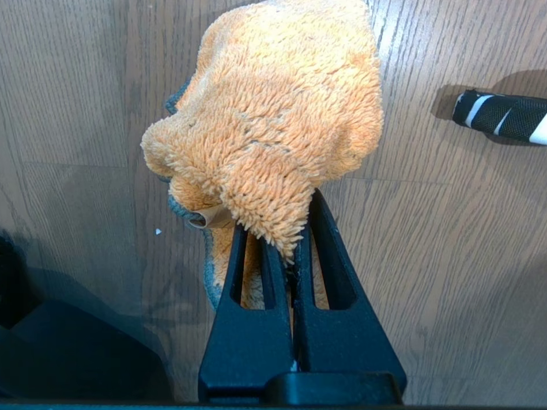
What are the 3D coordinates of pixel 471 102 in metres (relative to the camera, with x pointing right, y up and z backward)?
(0.191, 0.099, -0.370)

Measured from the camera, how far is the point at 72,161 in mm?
404

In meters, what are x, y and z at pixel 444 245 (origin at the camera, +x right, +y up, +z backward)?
(0.209, -0.050, -0.469)

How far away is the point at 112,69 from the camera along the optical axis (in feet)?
1.210

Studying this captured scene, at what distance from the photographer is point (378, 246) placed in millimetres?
464

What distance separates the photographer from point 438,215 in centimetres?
45.2

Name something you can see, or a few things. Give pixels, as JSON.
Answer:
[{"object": "cloth", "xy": [272, 125]}]

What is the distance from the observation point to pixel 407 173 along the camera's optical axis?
0.427 meters

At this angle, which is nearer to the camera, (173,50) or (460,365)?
(173,50)

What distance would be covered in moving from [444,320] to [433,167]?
8.90 inches

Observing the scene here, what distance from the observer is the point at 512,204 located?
0.453 metres

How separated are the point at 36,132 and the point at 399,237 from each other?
0.435 meters

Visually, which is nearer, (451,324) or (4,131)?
(4,131)

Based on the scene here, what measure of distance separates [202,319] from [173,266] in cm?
8.7

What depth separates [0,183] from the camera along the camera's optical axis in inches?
16.20

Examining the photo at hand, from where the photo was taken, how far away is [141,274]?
463mm

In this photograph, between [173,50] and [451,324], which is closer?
[173,50]

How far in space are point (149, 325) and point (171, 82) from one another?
0.317 m
